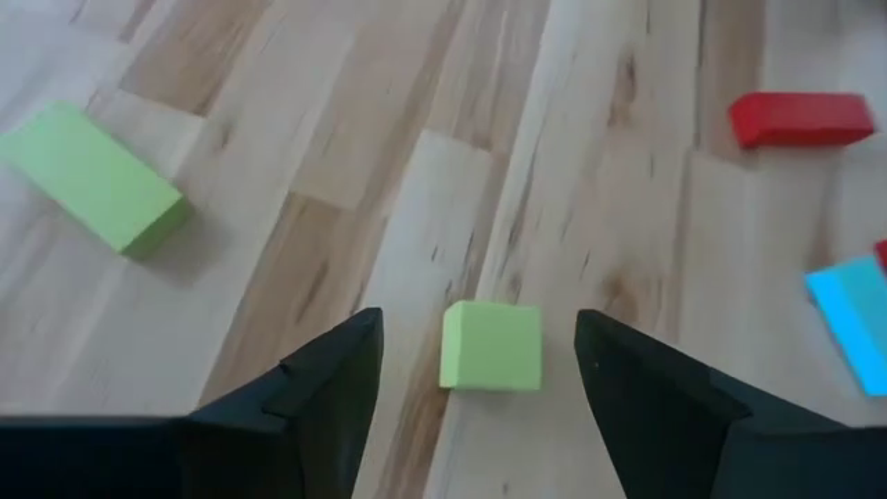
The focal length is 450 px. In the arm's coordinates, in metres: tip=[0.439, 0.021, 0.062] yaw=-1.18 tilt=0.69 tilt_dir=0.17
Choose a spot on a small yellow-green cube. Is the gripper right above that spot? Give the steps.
Small yellow-green cube: at (491, 345)
Spot straight below the gripper: (452, 352)
Error right in the image ≈ 0.013 m
Error up in the image ≈ 0.002 m
Image right, in the arm's axes = (cos(yaw), sin(yaw)) = (cos(-1.18), sin(-1.18)) = (0.381, -0.925)
Image up, in the arm's axes = (-sin(yaw), cos(yaw)) = (0.925, 0.381)
Move = error right × image right + error up × image up = 0.013 × (0.381, -0.925) + 0.002 × (0.925, 0.381) = (0.007, -0.011) m
New position = tip + move = (0.439, 0.021) + (0.007, -0.011) = (0.446, 0.010) m
Distance to move = √(0.007² + (-0.011)²) = 0.013 m
Lined up (within 0.02 m)? 0.013 < 0.02, so yes
